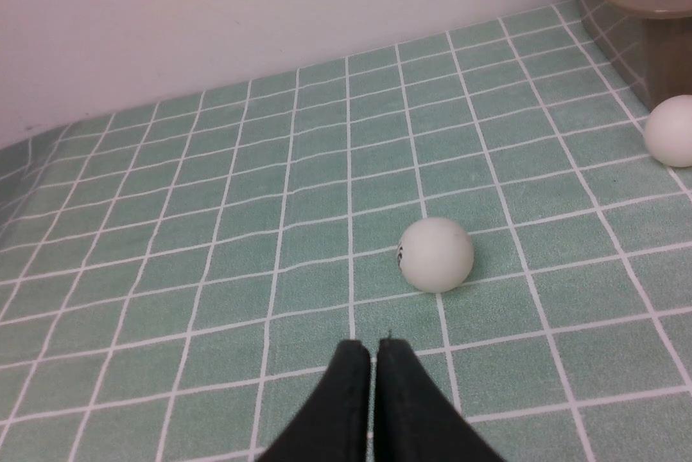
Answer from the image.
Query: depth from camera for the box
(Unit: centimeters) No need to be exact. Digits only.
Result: 33
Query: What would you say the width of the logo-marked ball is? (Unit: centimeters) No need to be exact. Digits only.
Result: 4
